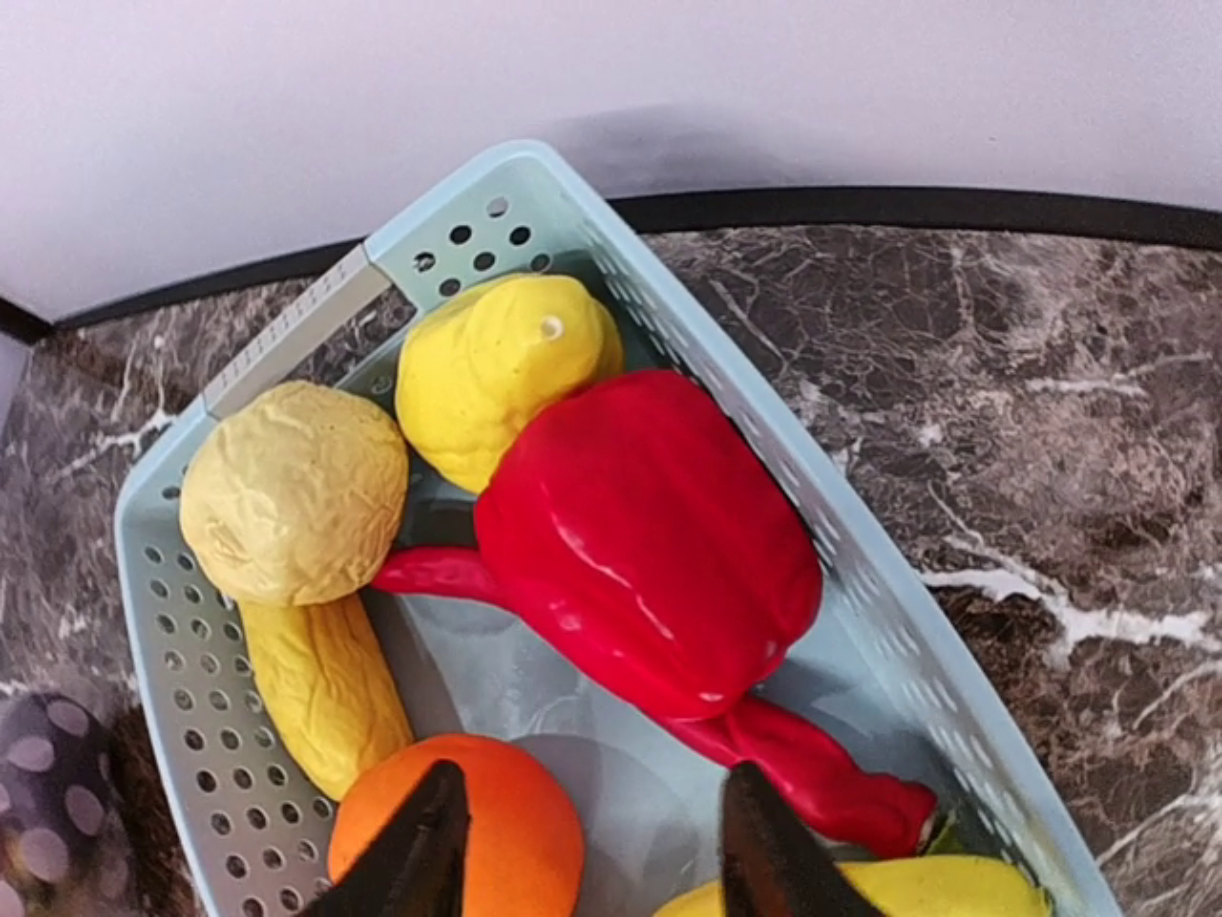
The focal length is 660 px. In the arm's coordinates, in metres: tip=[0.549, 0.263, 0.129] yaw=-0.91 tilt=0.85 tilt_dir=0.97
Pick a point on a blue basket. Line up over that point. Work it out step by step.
Blue basket: at (659, 797)
Going straight down, the gripper lands at: (696, 747)
Offset right in the image ~ -0.017 m
Offset up in the image ~ -0.019 m
Image right, in the arm's axes = (cos(yaw), sin(yaw)) = (cos(-0.91), sin(-0.91)) = (0.614, -0.790)
Image up, in the arm's axes = (-sin(yaw), cos(yaw)) = (0.790, 0.614)
Move = offset right * image right + offset up * image up = -0.017 * (0.614, -0.790) + (-0.019) * (0.790, 0.614) = (-0.025, 0.002) m
Target = tip + move = (0.549, 0.263) + (-0.025, 0.002) = (0.524, 0.265) m
Distance to move = sqrt((-0.025)**2 + 0.002**2) = 0.025 m
Lined up already (within 0.02 m)? 0.025 >= 0.02, so no
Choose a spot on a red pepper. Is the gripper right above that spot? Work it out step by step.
Red pepper: at (638, 535)
Going straight down, the gripper lands at: (696, 747)
Offset right in the image ~ -0.004 m
Offset up in the image ~ 0.052 m
Image right, in the arm's axes = (cos(yaw), sin(yaw)) = (cos(-0.91), sin(-0.91)) = (0.614, -0.790)
Image up, in the arm's axes = (-sin(yaw), cos(yaw)) = (0.790, 0.614)
Move = offset right * image right + offset up * image up = -0.004 * (0.614, -0.790) + 0.052 * (0.790, 0.614) = (0.039, 0.035) m
Target = tip + move = (0.549, 0.263) + (0.039, 0.035) = (0.588, 0.298) m
Distance to move = sqrt(0.039**2 + 0.035**2) = 0.052 m
Lined up (within 0.02 m)? 0.052 >= 0.02, so no
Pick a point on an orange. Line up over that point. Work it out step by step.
Orange: at (524, 841)
Going straight down, the gripper lands at: (696, 747)
Offset right in the image ~ -0.042 m
Offset up in the image ~ -0.025 m
Image right, in the arm's axes = (cos(yaw), sin(yaw)) = (cos(-0.91), sin(-0.91)) = (0.614, -0.790)
Image up, in the arm's axes = (-sin(yaw), cos(yaw)) = (0.790, 0.614)
Move = offset right * image right + offset up * image up = -0.042 * (0.614, -0.790) + (-0.025) * (0.790, 0.614) = (-0.046, 0.018) m
Target = tip + move = (0.549, 0.263) + (-0.046, 0.018) = (0.503, 0.281) m
Distance to move = sqrt((-0.046)**2 + 0.018**2) = 0.049 m
Lined up already (within 0.02 m)? 0.049 >= 0.02, so no
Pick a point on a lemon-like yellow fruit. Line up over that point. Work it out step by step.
Lemon-like yellow fruit: at (516, 342)
Going straight down, the gripper lands at: (696, 747)
Offset right in the image ~ -0.030 m
Offset up in the image ~ 0.101 m
Image right, in the arm's axes = (cos(yaw), sin(yaw)) = (cos(-0.91), sin(-0.91)) = (0.614, -0.790)
Image up, in the arm's axes = (-sin(yaw), cos(yaw)) = (0.790, 0.614)
Move = offset right * image right + offset up * image up = -0.030 * (0.614, -0.790) + 0.101 * (0.790, 0.614) = (0.061, 0.086) m
Target = tip + move = (0.549, 0.263) + (0.061, 0.086) = (0.610, 0.349) m
Distance to move = sqrt(0.061**2 + 0.086**2) = 0.105 m
Lined up already (within 0.02 m)? 0.105 >= 0.02, so no
